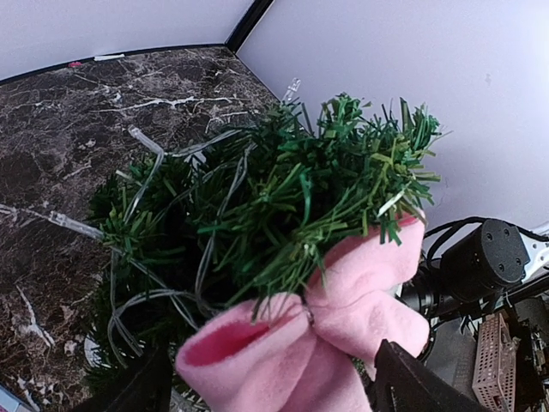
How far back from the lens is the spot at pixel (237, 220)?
9.5 cm.
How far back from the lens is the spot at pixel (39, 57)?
33.6 cm.
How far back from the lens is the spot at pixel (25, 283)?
22.1 cm.
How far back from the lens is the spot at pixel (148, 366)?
7.6 cm.
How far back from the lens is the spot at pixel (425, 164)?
60.9 cm.
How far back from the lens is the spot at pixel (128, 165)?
36.1 cm.
